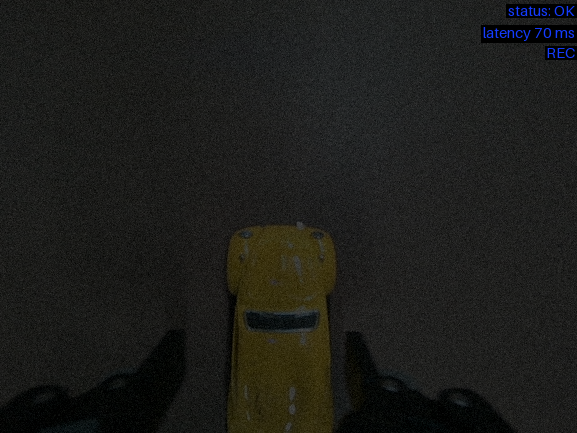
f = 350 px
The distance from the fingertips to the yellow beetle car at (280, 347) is four centimetres.
